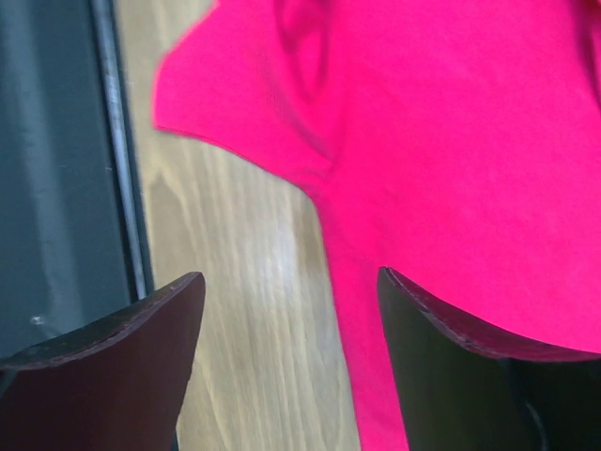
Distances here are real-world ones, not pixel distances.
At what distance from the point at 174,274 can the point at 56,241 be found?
9.4 centimetres

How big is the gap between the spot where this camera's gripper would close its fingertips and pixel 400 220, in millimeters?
89

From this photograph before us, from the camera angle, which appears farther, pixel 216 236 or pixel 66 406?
pixel 216 236

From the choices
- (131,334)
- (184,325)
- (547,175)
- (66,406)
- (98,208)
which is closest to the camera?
(66,406)

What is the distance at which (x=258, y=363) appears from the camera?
24.3cm

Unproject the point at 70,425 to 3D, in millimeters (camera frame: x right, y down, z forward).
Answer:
(-41, 35, 66)

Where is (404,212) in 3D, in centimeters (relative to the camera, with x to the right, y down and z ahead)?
(5.7, -0.9, 20.9)

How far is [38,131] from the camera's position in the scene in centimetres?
25.5

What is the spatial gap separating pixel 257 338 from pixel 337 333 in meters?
0.053

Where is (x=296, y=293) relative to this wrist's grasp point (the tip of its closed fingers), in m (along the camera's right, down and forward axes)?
(0.001, 0.021, 0.082)

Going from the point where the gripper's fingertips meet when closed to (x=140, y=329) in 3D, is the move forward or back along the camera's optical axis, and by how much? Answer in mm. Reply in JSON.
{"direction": "back", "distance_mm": 57}

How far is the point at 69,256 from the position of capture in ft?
0.865

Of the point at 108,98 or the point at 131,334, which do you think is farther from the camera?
the point at 108,98

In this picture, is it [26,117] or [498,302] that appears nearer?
[498,302]

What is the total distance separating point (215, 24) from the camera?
0.678ft

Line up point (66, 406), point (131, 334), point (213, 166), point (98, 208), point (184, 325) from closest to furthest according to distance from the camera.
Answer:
1. point (66, 406)
2. point (131, 334)
3. point (184, 325)
4. point (213, 166)
5. point (98, 208)

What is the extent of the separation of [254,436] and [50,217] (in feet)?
0.690

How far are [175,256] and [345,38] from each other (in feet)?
0.554

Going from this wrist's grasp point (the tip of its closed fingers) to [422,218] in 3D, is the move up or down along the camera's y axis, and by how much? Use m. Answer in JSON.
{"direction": "up", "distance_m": 0.025}

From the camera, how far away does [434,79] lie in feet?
0.642

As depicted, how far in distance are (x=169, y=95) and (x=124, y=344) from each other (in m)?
0.178

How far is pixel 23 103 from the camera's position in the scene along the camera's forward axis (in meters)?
0.255

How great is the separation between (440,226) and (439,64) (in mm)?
86

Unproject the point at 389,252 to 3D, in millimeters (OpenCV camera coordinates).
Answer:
(50, 14, 214)

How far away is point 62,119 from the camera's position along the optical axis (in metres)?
0.251

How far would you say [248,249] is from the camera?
0.234m

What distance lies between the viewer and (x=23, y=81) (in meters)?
0.253
